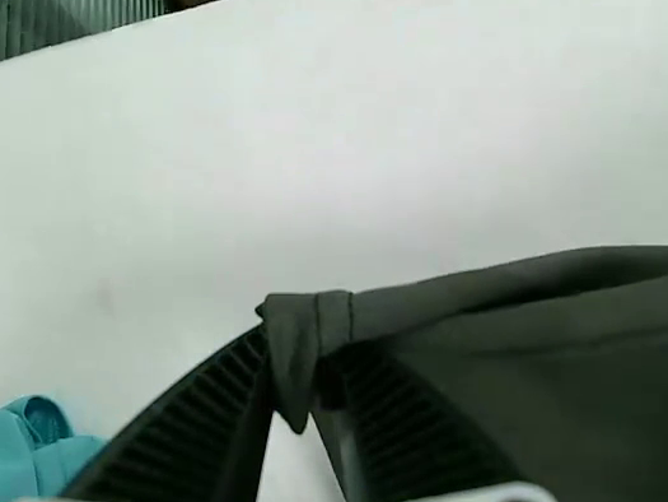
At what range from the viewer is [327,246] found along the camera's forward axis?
0.949ft

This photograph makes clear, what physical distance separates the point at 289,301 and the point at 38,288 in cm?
25.2

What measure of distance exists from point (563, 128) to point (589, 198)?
0.121 feet

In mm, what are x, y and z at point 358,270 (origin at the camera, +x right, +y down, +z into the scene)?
(12, 10, 282)

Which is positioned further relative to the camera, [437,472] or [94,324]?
[94,324]

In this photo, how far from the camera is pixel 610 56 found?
276 millimetres

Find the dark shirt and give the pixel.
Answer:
(565, 366)

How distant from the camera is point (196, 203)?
1.034ft

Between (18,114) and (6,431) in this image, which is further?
(18,114)

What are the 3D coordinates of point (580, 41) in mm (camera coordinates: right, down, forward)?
(121, -102, 282)

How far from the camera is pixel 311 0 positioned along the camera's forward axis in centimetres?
32.9

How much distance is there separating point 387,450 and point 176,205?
0.25 metres

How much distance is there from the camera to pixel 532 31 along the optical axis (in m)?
0.29

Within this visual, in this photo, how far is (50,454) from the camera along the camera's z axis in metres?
0.26

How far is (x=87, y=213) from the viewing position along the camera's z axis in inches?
13.07

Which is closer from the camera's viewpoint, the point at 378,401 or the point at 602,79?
the point at 378,401

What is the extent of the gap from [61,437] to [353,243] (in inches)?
6.88

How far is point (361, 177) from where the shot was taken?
294 millimetres

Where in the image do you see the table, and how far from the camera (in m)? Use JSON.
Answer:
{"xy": [311, 138], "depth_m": 0.307}
